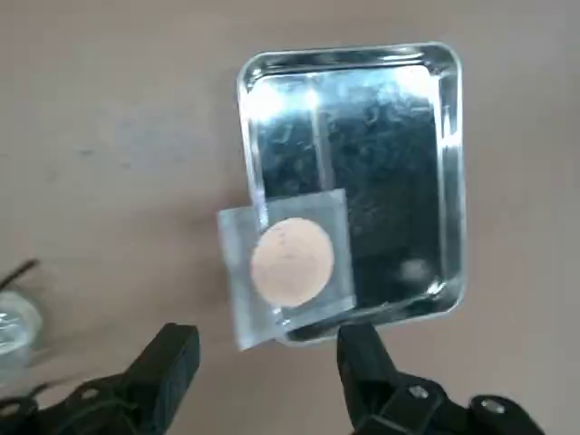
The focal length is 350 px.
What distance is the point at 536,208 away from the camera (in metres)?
0.384

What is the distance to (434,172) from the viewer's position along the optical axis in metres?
0.351

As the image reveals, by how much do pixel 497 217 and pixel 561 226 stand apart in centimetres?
8.7

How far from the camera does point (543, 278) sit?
0.402m

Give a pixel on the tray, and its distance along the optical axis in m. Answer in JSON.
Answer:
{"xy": [439, 162], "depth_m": 0.350}

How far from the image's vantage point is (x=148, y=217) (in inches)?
12.12

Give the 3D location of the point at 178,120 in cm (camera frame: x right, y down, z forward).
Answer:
(-9.8, -8.7, 30.0)

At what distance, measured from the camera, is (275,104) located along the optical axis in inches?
12.25

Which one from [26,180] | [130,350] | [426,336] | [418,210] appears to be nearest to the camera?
[26,180]

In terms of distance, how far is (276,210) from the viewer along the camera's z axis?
0.321m

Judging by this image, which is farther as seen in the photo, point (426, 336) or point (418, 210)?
point (426, 336)

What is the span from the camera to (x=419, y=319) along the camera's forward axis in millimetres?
354

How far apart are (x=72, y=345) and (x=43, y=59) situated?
243 millimetres

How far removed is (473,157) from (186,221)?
0.961ft

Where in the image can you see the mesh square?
(325,304)

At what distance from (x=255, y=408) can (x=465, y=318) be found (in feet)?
0.816

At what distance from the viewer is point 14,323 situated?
0.986 ft

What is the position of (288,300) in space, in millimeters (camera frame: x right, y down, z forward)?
(-4, 73, 322)

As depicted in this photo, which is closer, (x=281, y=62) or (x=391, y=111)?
(x=281, y=62)
